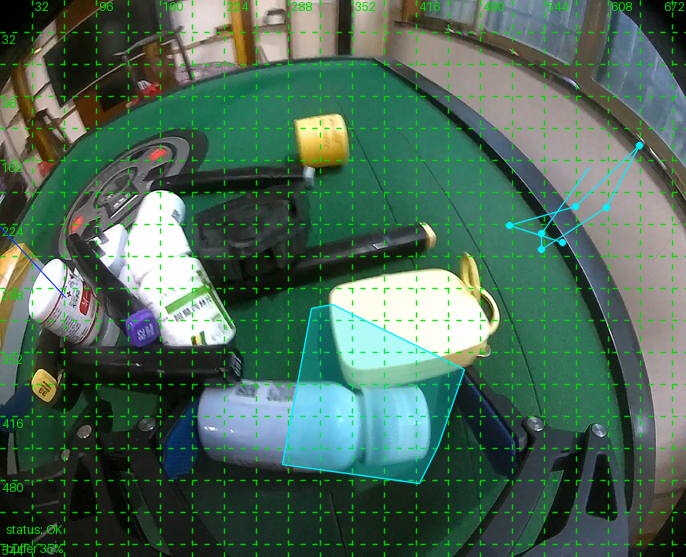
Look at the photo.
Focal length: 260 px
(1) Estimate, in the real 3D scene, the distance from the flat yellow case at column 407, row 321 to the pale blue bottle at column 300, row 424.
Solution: Looks like 2.2 inches.
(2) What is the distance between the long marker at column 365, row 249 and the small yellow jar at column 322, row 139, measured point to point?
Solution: It's about 3.5 inches.
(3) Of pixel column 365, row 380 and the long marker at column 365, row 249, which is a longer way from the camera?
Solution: The long marker at column 365, row 249 is farther.
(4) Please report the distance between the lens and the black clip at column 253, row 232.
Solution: It's about 3.9 inches away.
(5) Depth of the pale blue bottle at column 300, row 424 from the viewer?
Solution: Looks like 2.8 inches.
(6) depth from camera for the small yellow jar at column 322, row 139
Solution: It's roughly 6.2 inches from the lens.
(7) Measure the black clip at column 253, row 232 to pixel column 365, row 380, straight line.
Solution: About 2.8 inches.
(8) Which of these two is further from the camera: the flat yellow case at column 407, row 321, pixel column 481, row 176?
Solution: Pixel column 481, row 176 lies farther out.
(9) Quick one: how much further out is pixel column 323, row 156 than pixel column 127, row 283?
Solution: About 2.5 inches further away.
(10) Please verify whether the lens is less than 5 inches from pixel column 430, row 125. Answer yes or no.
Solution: no
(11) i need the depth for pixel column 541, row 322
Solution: The camera is 4.8 inches from pixel column 541, row 322.
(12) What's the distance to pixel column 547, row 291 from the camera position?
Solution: I'd say 5.2 inches.
